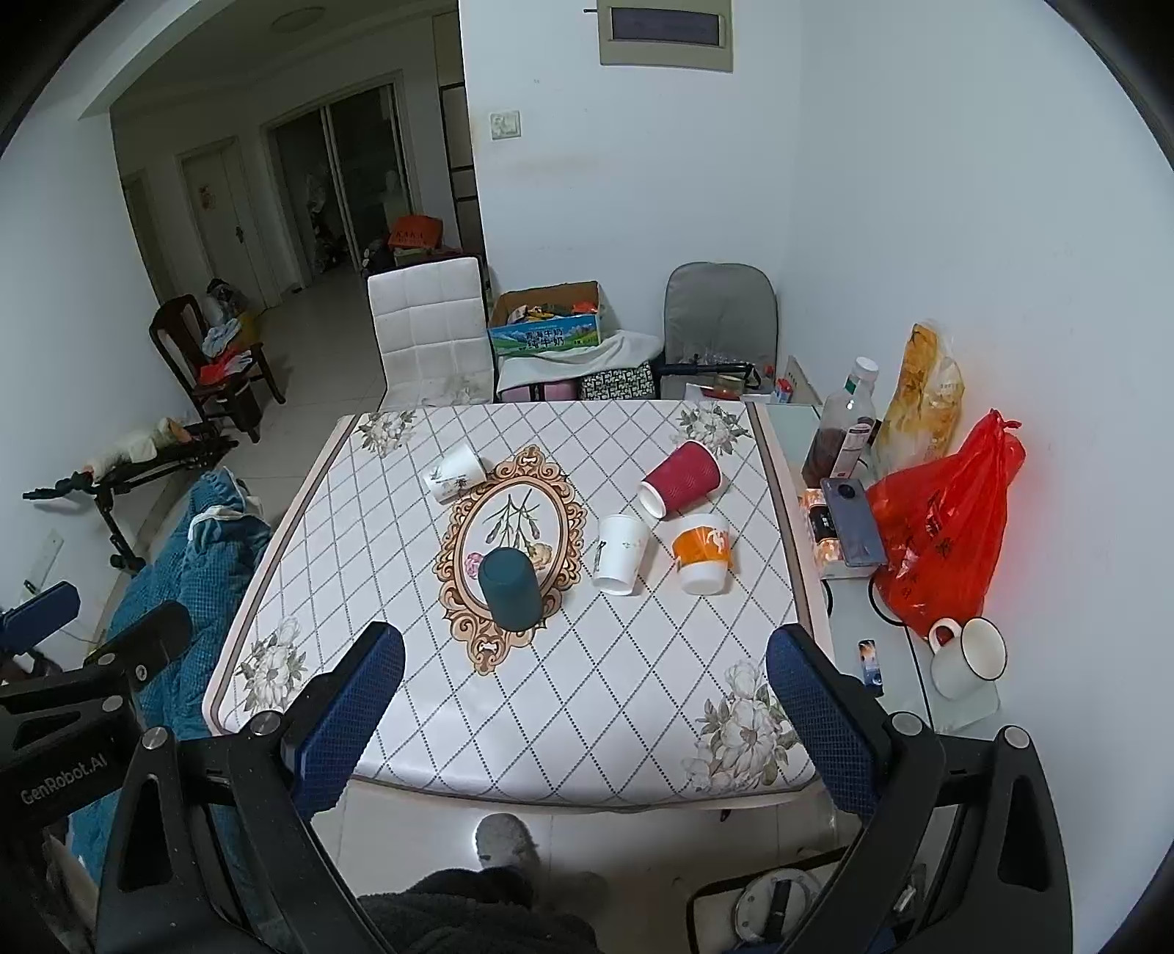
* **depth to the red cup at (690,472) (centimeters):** 63.9
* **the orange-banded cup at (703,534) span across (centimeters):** 7.3
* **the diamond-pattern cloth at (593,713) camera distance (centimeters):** 47.6
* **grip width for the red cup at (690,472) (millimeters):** 73
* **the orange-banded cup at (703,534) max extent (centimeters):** 10.5
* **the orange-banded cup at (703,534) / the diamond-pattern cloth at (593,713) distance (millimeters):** 257
